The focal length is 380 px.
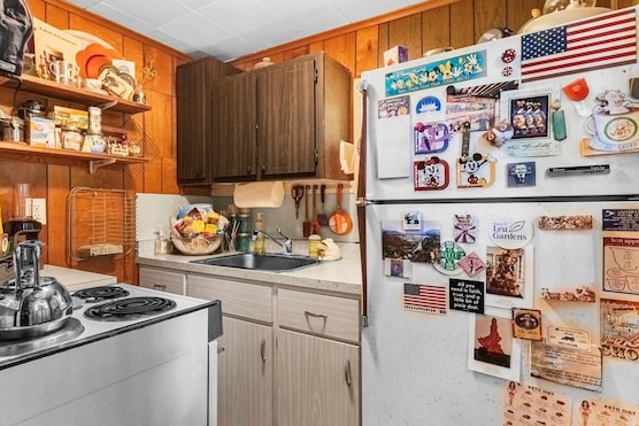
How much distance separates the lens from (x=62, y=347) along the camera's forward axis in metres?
0.75

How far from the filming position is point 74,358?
761mm

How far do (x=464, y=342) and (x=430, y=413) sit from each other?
27 cm

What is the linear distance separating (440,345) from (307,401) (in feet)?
2.43

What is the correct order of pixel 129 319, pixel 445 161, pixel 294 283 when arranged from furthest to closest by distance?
pixel 294 283, pixel 445 161, pixel 129 319

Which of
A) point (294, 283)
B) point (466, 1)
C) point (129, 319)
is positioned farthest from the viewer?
point (466, 1)

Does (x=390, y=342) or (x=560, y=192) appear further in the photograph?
(x=390, y=342)

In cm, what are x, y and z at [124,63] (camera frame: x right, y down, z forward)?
(-113, -86, 214)

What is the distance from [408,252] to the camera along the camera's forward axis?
4.17ft

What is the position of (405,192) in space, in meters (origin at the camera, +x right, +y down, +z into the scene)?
(0.28, -0.07, 1.28)

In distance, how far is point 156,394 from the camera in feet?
3.05

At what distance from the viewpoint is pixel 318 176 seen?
83.0 inches

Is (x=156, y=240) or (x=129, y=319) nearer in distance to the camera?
(x=129, y=319)

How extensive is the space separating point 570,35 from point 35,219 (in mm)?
2273

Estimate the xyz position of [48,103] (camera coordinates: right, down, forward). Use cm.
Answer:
(-144, -58, 196)

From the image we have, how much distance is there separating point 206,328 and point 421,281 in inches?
26.9

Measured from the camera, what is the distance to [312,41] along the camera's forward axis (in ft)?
8.06

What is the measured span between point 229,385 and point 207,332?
3.17 feet

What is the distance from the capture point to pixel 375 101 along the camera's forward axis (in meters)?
1.34

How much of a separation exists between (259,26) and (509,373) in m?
2.16

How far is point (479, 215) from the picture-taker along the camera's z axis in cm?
115

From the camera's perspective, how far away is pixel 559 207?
1043 millimetres

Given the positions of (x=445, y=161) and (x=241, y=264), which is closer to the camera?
(x=445, y=161)
